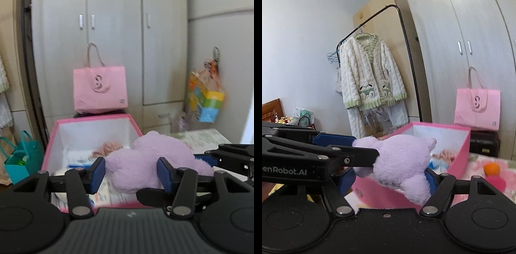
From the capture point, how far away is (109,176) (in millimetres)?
149

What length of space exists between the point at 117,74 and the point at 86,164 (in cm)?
67.7

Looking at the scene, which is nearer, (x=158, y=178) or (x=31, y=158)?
(x=158, y=178)

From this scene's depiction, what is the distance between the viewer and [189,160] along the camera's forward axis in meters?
0.17

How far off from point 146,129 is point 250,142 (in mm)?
782

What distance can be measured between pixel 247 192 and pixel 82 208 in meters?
0.08

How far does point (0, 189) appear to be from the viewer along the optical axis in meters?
1.03

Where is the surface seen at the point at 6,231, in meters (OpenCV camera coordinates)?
(-0.043, 0.038, 0.041)

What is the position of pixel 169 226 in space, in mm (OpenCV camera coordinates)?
(15, 34, 51)

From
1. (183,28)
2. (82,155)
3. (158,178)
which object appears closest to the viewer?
(158,178)

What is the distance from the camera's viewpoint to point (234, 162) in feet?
0.52

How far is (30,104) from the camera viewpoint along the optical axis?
1159 mm

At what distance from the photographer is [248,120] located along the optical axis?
661mm

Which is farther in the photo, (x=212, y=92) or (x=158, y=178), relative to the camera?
(x=212, y=92)

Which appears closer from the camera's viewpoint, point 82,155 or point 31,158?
point 82,155

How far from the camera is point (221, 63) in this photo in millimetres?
802

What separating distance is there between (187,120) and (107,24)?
2.983 ft

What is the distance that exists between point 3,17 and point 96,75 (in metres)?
0.83

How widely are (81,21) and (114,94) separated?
494 millimetres

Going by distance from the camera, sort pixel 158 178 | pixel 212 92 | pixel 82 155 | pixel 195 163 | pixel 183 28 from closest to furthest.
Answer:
pixel 158 178 → pixel 195 163 → pixel 82 155 → pixel 212 92 → pixel 183 28

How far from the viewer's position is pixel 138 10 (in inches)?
35.59

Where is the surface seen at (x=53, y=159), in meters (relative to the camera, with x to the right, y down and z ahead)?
(-0.160, 0.072, 0.345)

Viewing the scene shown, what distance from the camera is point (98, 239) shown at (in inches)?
1.75
